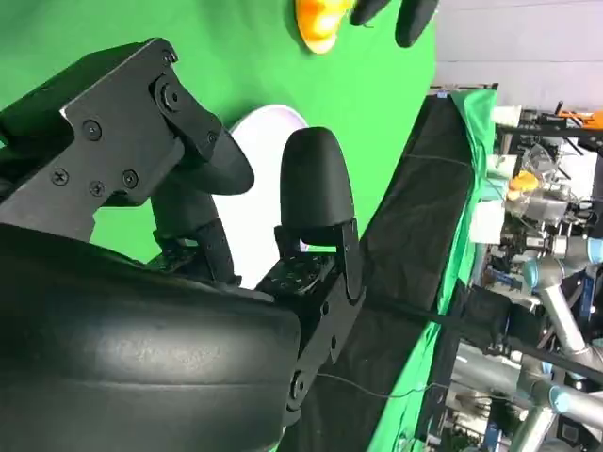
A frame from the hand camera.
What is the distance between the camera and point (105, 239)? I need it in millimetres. Approximately 256 millimetres.
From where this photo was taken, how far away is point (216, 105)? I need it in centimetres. The camera is 31.4 centimetres from point (216, 105).
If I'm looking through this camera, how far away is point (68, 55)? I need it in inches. It's 8.2 inches away.
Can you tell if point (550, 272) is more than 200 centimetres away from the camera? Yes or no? no
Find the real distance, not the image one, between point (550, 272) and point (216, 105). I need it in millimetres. 1052 millimetres
